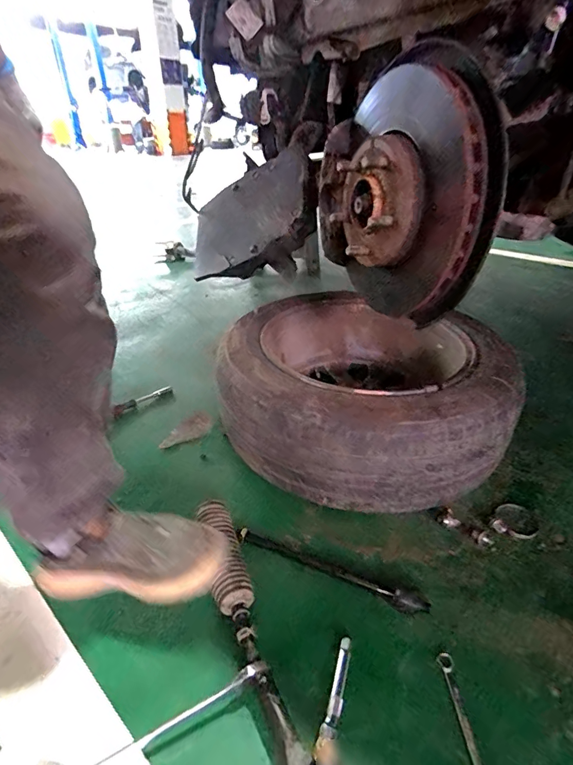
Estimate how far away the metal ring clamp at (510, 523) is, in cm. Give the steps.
Opposite edges: (487, 522), (539, 522)
Actual span ~ 8.7 cm
Apparent span = 539 - 487 = 52 px
Focal length ~ 410 px
Depth = focal length * actual span / apparent span = 410 * 8.7 / 52 = 68.6 cm
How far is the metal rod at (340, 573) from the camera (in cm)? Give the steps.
Opposite edges: (237, 537), (430, 609)
Actual span ~ 31.3 cm
Apparent span = sqrt((430 - 237)**2 + (609 - 537)**2) = 206 px
Depth = focal length * actual span / apparent span = 410 * 31.3 / 206 = 62.3 cm
